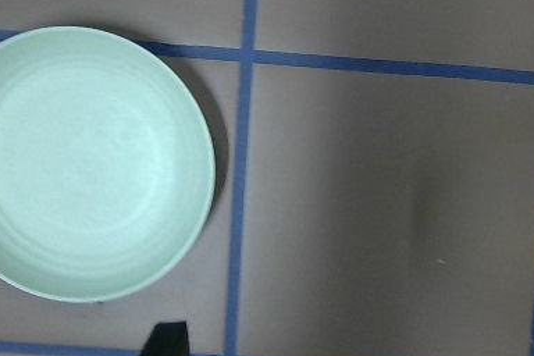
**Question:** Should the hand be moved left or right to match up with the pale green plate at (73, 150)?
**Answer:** Left

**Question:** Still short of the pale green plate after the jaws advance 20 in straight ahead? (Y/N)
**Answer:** N

